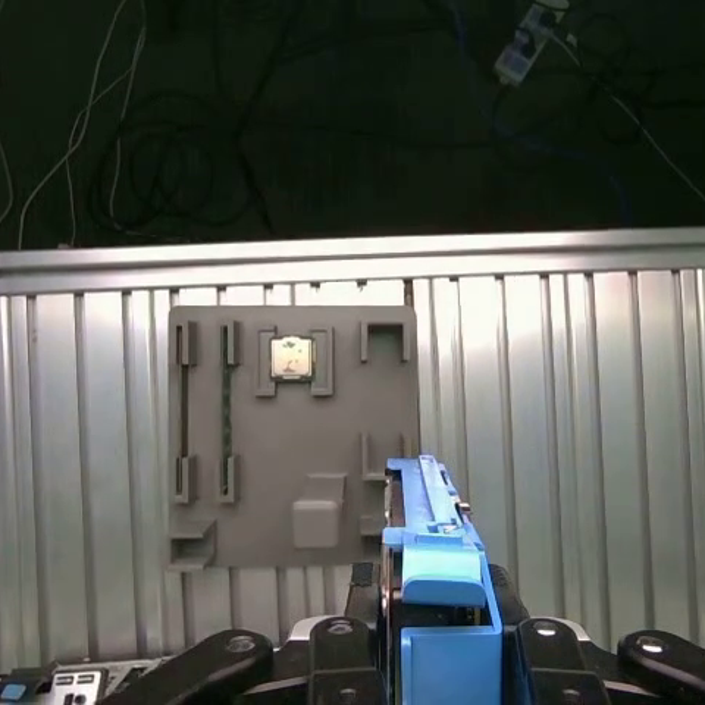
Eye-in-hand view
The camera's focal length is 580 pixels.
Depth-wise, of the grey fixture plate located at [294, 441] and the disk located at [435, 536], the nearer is the disk.
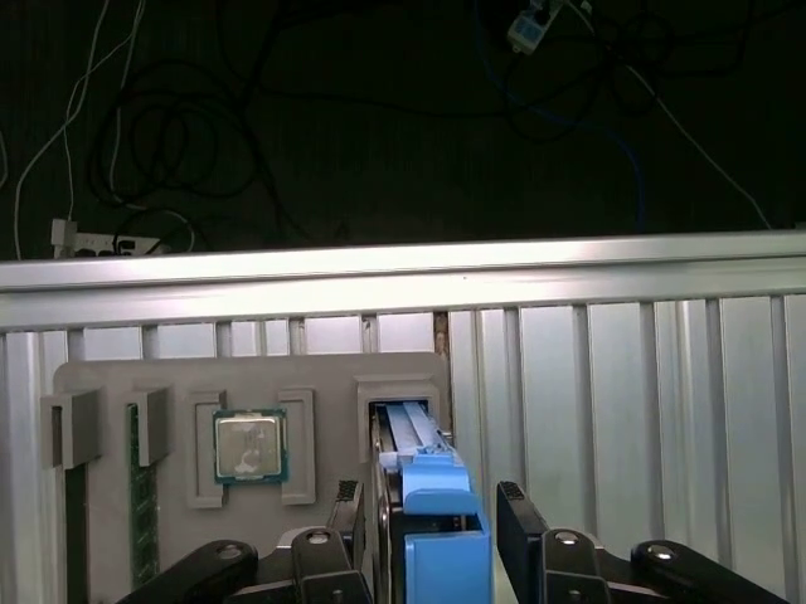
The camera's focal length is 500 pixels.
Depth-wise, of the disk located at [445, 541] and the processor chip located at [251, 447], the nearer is the disk.
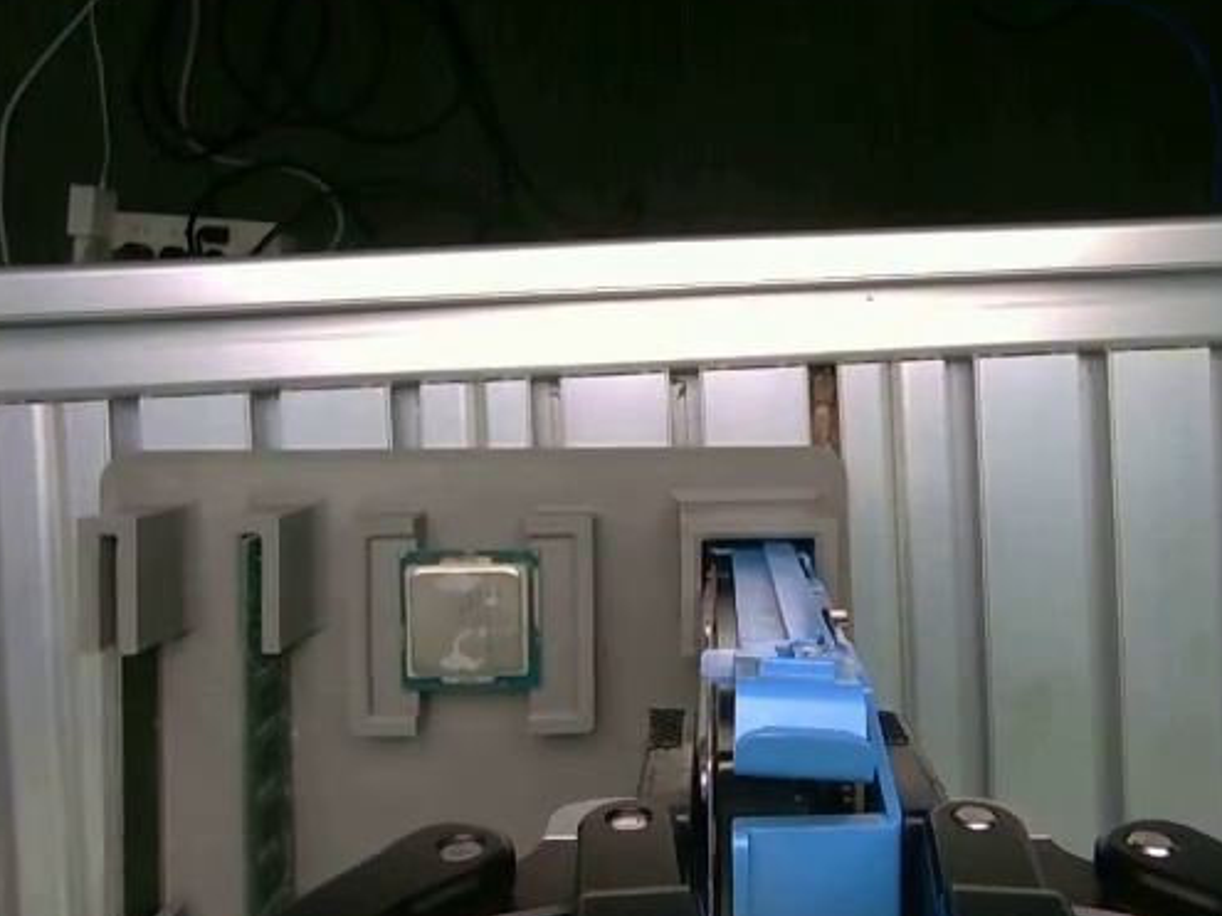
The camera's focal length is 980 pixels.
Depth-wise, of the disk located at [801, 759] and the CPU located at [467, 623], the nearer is the disk.
